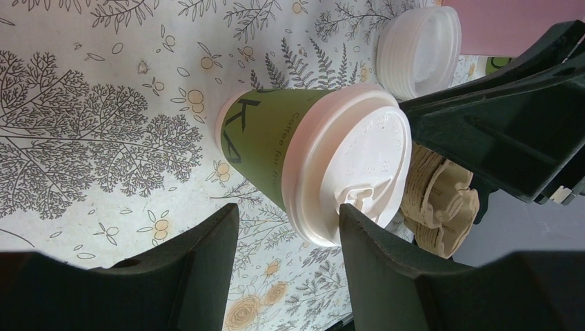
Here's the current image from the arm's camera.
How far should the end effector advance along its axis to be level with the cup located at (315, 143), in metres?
0.010 metres
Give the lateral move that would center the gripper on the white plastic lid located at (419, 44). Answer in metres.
0.124 metres right
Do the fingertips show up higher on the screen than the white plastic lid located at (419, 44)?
no
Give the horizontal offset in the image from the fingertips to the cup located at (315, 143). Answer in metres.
0.012 metres right
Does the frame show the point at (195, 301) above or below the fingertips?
below
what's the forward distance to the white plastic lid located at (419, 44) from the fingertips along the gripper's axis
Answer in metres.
0.194 metres
